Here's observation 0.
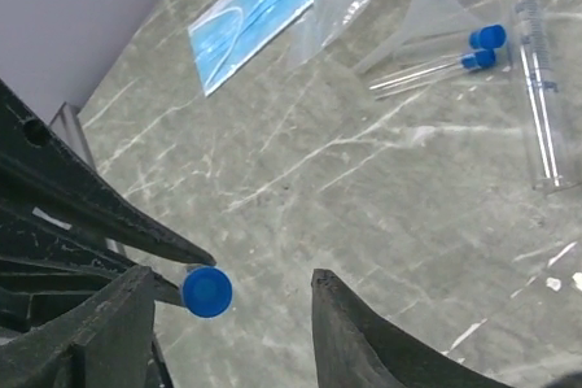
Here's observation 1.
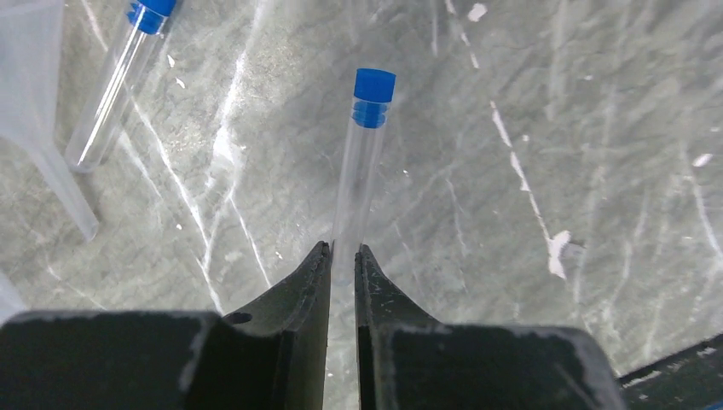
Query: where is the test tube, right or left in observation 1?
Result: Left
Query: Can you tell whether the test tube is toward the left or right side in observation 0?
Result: Right
